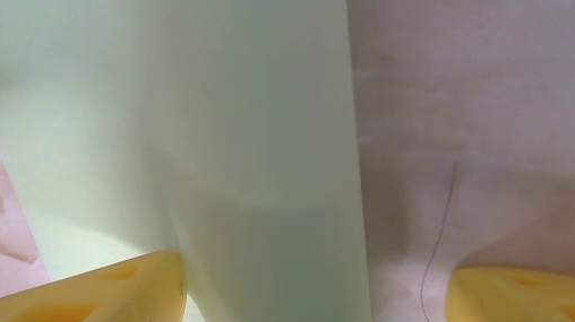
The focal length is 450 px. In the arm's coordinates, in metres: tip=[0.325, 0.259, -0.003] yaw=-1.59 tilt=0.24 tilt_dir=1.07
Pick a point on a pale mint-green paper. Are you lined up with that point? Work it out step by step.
Pale mint-green paper: pixel (157, 53)
Where the gripper would land: (328, 272)
Gap right in the picture ≈ -0.030 m
Gap up in the picture ≈ 0.046 m
Picture right, in the arm's axes = (cos(yaw), sin(yaw)) = (cos(-1.59), sin(-1.59)) = (-0.019, -1.000)
Picture up, in the arm's axes = (-sin(yaw), cos(yaw)) = (1.000, -0.019)
Move = gap right · picture right + gap up · picture up = -0.030 · (-0.019, -1.000) + 0.046 · (1.000, -0.019) = (0.047, 0.029) m
Target = tip + move = (0.325, 0.259) + (0.047, 0.029) = (0.372, 0.288) m
Length of the move = √(0.047² + 0.029²) = 0.055 m
Lined up (within 0.02 m)? 0.055 ≥ 0.02, so no
